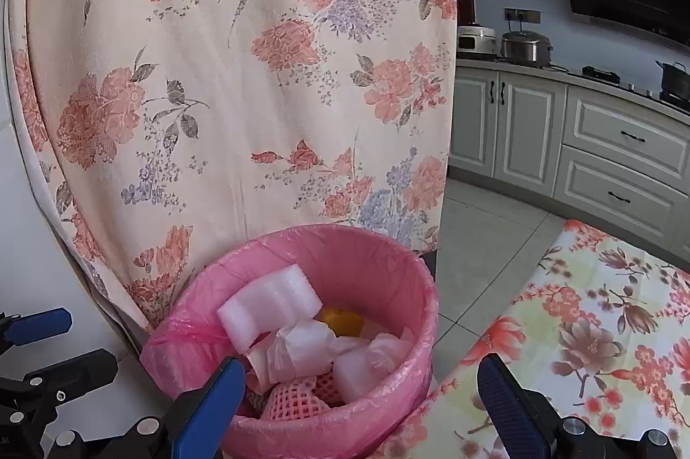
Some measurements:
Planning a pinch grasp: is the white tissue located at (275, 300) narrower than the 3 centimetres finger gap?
no
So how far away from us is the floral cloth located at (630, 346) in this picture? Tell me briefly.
Maybe 25.9 centimetres.
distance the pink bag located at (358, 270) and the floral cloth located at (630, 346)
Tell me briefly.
Approximately 32.7 centimetres.
